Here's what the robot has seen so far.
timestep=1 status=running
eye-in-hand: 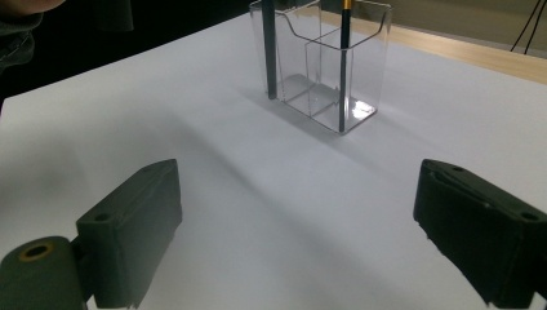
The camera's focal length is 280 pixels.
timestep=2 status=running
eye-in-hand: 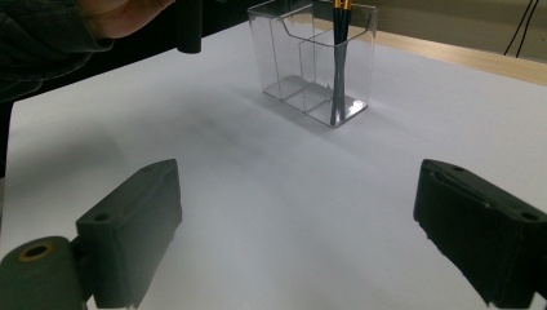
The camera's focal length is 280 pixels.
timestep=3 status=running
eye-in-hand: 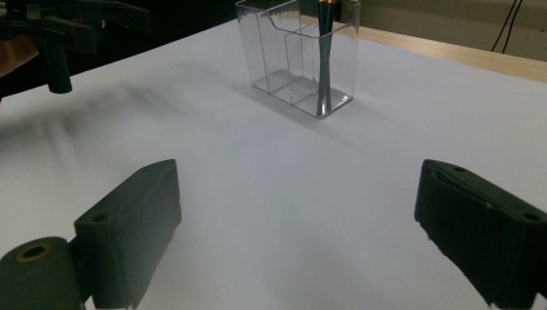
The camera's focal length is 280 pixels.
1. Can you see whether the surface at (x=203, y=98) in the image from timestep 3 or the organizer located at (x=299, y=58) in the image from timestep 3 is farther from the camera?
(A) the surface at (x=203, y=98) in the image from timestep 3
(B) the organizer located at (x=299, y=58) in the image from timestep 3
A
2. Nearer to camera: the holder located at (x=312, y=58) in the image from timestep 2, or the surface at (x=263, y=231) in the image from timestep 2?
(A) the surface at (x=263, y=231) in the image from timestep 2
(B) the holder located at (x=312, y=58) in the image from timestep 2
A
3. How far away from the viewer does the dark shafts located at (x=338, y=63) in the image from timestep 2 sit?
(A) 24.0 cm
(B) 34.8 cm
A
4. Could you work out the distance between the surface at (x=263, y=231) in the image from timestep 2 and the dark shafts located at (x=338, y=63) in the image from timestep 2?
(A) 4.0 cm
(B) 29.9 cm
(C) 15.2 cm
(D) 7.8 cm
C
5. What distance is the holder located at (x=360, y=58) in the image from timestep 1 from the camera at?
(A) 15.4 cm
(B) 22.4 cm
B
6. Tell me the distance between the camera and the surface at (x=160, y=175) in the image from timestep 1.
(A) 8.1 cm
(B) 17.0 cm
A
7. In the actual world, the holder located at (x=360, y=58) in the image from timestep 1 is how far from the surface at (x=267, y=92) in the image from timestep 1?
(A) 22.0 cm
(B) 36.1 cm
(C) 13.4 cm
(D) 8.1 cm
C
